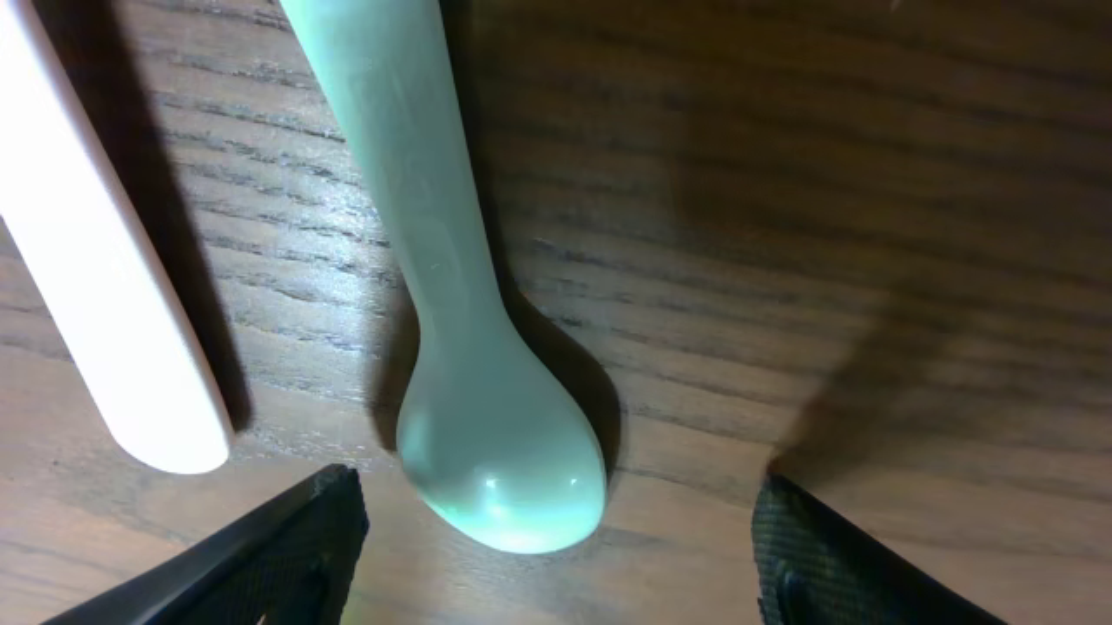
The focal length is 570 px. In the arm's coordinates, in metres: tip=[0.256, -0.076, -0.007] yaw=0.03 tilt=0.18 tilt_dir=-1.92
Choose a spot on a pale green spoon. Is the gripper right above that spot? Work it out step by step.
Pale green spoon: at (499, 452)
Going straight down, the gripper lands at: (549, 517)
Offset right in the picture ~ -0.008 m
Offset up in the picture ~ 0.014 m
Picture right, in the arm's axes = (cos(yaw), sin(yaw)) = (cos(0.03), sin(0.03)) = (1.000, 0.030)
Picture up, in the arm's axes = (-sin(yaw), cos(yaw)) = (-0.030, 1.000)
Move = offset right * picture right + offset up * picture up = -0.008 * (1.000, 0.030) + 0.014 * (-0.030, 1.000) = (-0.008, 0.014) m
Target = tip + move = (0.256, -0.076) + (-0.008, 0.014) = (0.248, -0.062) m
Length of the move = sqrt((-0.008)**2 + 0.014**2) = 0.016 m
Lined up (within 0.02 m)? 0.016 < 0.02, so yes
